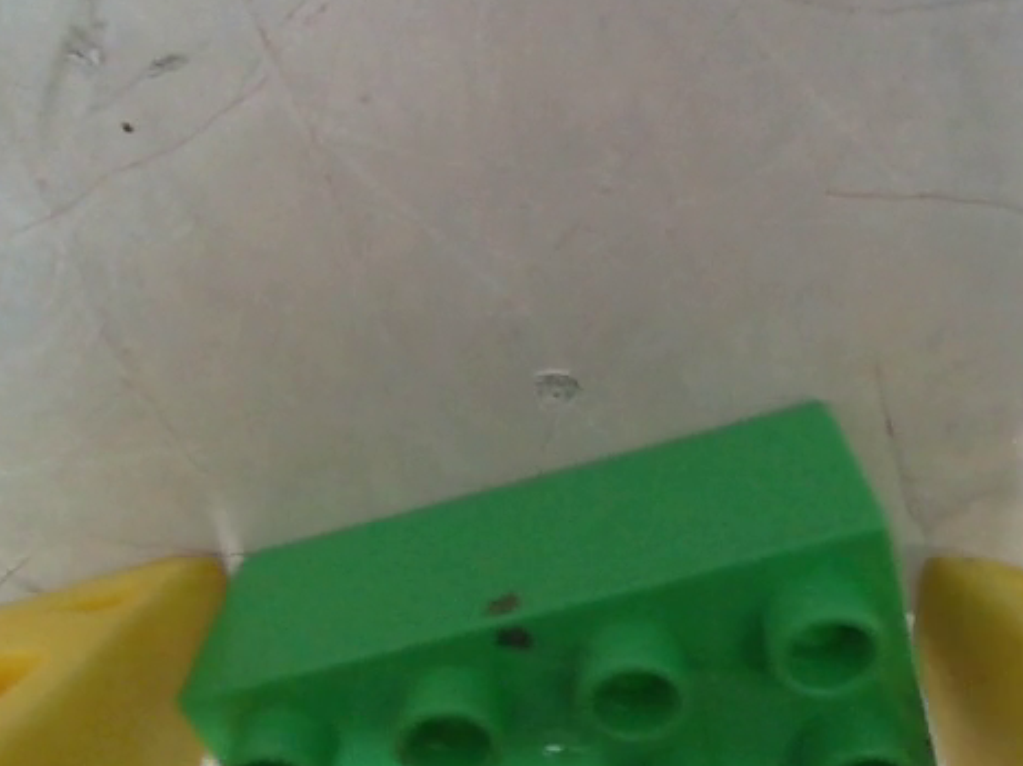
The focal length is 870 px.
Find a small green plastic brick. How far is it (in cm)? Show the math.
Pixel: (668, 622)
Edge pixels: (199, 730), (899, 594)
Apparent size = sqrt((899 - 199)^2 + (730 - 594)^2) = 713 px
Actual size ≈ 6.3 cm
Depth = focal length * actual size / apparent size = 870 * 6.3 / 713 = 7.7 cm
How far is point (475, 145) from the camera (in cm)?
7.5
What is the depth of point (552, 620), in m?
0.072
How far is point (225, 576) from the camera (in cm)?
8.7
